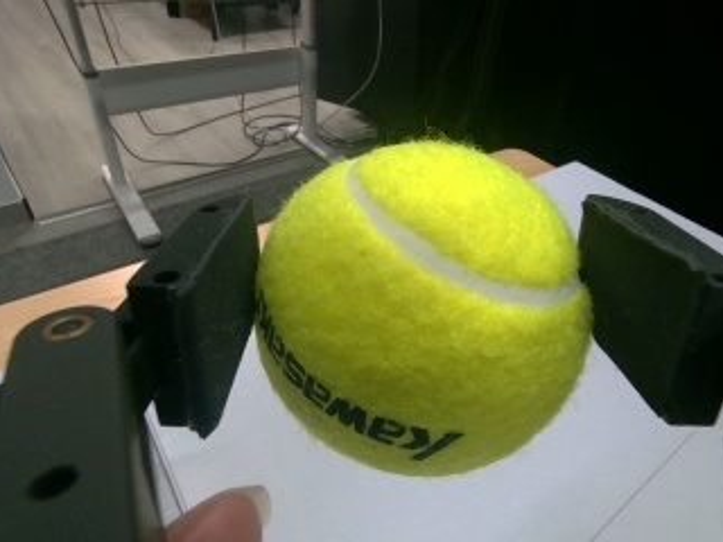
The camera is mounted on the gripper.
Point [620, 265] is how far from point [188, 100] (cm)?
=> Best guess: 183.5 centimeters.
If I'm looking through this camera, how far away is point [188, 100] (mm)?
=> 1708 millimeters from the camera.
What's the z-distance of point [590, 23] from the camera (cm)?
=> Roughly 120.7 centimeters.
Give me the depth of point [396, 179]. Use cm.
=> 8.4 centimeters, roughly.
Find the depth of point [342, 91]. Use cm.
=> I'd say 207.0 centimeters.
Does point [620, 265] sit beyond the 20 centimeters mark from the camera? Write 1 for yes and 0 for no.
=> 0
